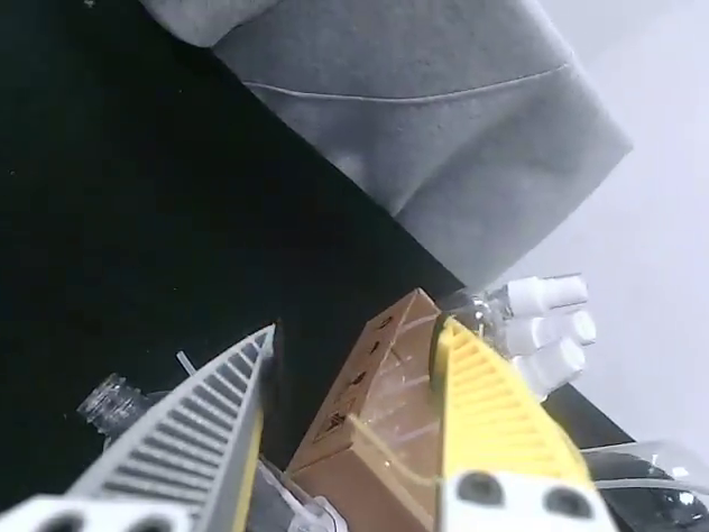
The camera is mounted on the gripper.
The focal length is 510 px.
Input: Determine whether the point at 94,382 is located at a distance greater than 0.5 metres from the camera. (yes/no)
Output: no
Input: What's nearer the camera in this picture, the point at 525,46 or the point at 591,227?
Output: the point at 525,46
Input: quick q: the point at 617,345 farther from cam than the point at 249,356? (yes/no)
Output: yes
Input: Please tell me the depth of the point at 496,303 as seen from the camera. Answer in m.
Output: 0.303 metres
Input: Can you tell how far the point at 76,79 is from the camera? Answer in m.
Output: 0.301 metres
